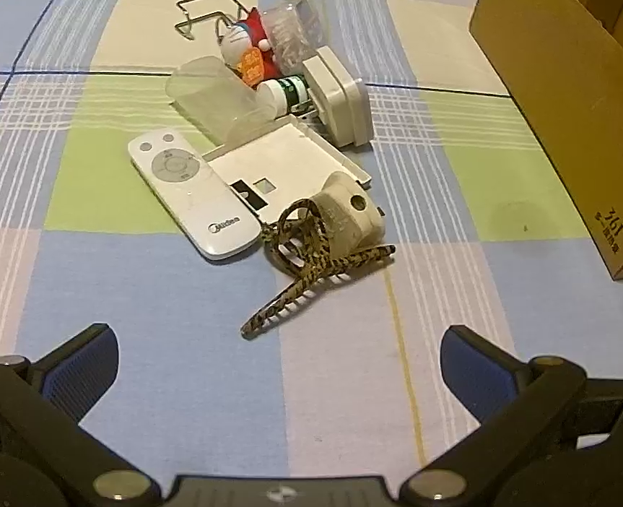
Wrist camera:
depth of the point at (195,201) (millimetres): 332
the point at (477,248) vs the point at (590,406) nearer: point at (590,406)
the point at (559,389)-the point at (296,336) closer to camera: point at (559,389)
estimated depth of the point at (255,31) (millimetres): 409
range to the point at (333,179) (millimetres): 315
the point at (296,336)–the point at (559,389) distance (millimetres): 227
